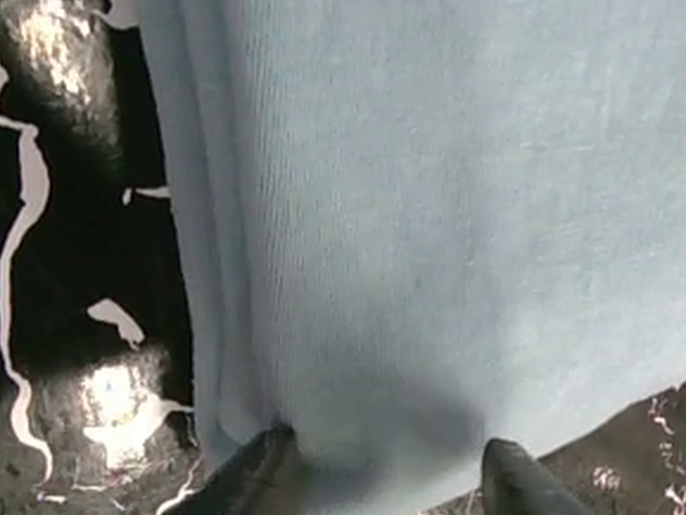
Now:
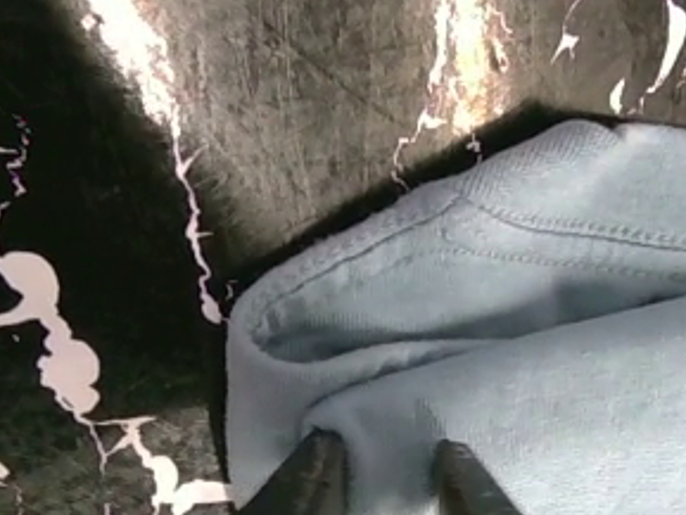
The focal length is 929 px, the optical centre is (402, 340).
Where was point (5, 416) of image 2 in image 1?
[151, 283]
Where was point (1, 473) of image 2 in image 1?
[138, 337]
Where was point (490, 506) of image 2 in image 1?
on the gripper
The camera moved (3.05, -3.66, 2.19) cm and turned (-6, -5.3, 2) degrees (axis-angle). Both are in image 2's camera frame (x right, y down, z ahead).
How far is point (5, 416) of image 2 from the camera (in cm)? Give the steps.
In image 1: (151, 283)
Lens distortion: small
Corrected for the turn = (151, 283) rotated by (6, 5.3, -2) degrees = (235, 194)
Shift in x = 235 − 5 = 230 px
Pixels from centre = 235 − 402 = -167 px
Depth = (focal length × move right − pixels from centre × move ahead) ÷ shift = (929 × 3.05 − (-167) × 2.19) ÷ 230 = (2833.45 − (-365.73)) ÷ 230 = 3199.18 ÷ 230 = 13.9 cm
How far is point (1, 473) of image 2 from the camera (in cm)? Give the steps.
In image 1: (138, 337)
Lens distortion: small
Corrected for the turn = (138, 337) rotated by (6, 5.3, -2) degrees = (226, 248)
Shift in x = 226 − 1 = 225 px
Pixels from centre = 226 − 402 = -176 px
Depth = (focal length × move right − pixels from centre × move ahead) ÷ shift = (929 × 3.05 − (-176) × 2.19) ÷ 225 = (2833.45 − (-385.44)) ÷ 225 = 3218.89 ÷ 225 = 14.3 cm
